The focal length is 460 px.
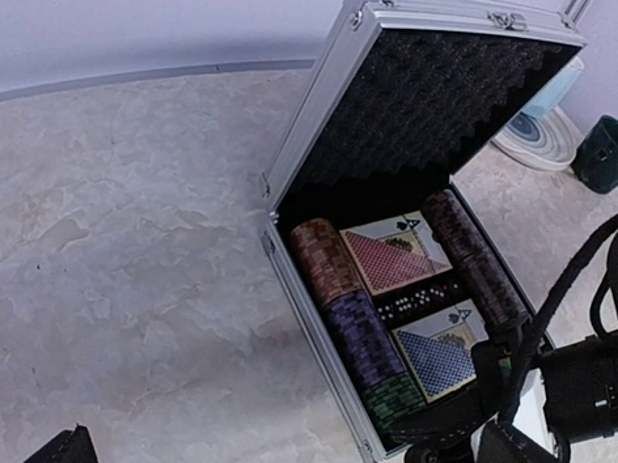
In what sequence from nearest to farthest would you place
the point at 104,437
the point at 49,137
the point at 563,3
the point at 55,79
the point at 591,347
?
the point at 591,347 < the point at 104,437 < the point at 49,137 < the point at 55,79 < the point at 563,3

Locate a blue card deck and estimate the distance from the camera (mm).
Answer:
(439, 364), 343 mm

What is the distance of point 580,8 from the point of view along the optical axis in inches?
26.85

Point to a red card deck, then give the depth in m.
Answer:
(389, 262), 0.388 m

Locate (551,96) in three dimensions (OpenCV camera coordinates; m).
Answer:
(0.354, -0.194, 0.590)

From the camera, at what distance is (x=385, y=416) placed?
29.7cm

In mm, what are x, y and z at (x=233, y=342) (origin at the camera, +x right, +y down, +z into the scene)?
(-56, 83, 338)

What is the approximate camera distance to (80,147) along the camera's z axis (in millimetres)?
404

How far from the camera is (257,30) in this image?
1.750 ft

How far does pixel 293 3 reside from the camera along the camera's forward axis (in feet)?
1.70

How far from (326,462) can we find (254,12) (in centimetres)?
48.0

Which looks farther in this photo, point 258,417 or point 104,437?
point 258,417

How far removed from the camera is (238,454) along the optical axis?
0.29m

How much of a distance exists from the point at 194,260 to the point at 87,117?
204 mm

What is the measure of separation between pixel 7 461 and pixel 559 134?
0.77 m

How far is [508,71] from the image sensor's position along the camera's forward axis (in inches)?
12.39

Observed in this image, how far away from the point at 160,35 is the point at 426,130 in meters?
0.32

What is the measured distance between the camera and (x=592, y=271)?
496mm

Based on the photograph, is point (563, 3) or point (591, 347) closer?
point (591, 347)
